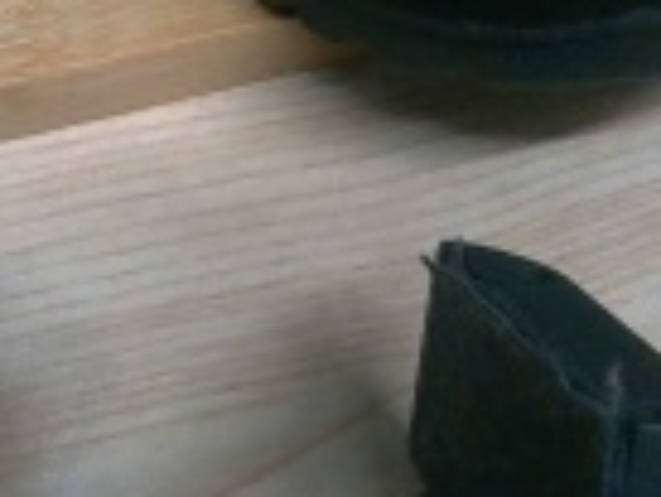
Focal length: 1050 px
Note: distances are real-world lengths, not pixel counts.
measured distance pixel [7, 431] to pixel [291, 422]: 30 mm
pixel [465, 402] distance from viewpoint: 90 mm
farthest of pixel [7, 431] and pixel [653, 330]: Pixel [653, 330]
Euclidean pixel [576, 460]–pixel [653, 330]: 55 mm
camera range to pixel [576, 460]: 75 mm
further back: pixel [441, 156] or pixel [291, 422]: Pixel [441, 156]
